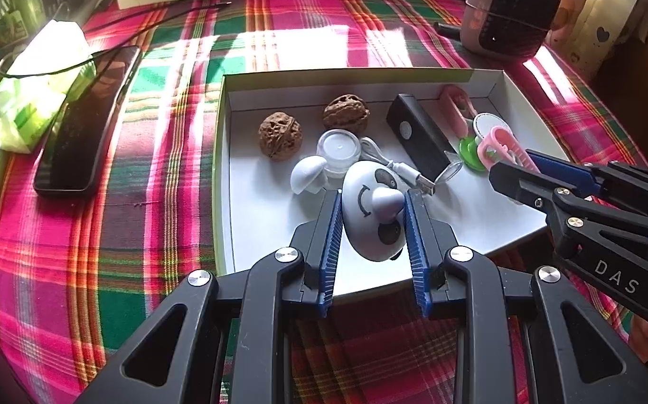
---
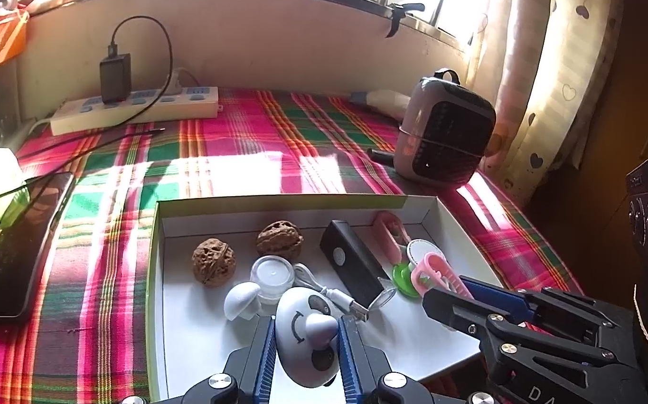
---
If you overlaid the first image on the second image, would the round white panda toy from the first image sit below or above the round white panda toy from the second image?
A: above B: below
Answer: A
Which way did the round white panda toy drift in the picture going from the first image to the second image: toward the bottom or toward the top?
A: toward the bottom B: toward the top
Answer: A
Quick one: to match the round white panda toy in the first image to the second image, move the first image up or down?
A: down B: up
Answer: A
